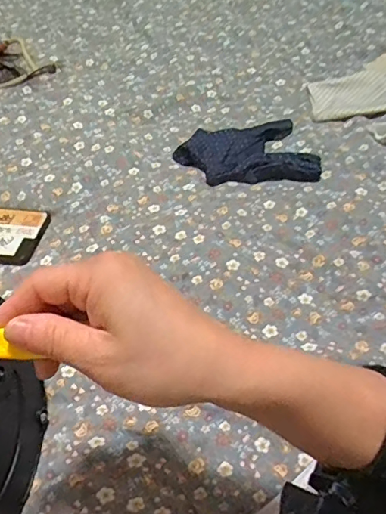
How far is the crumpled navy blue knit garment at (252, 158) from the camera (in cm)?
58.4
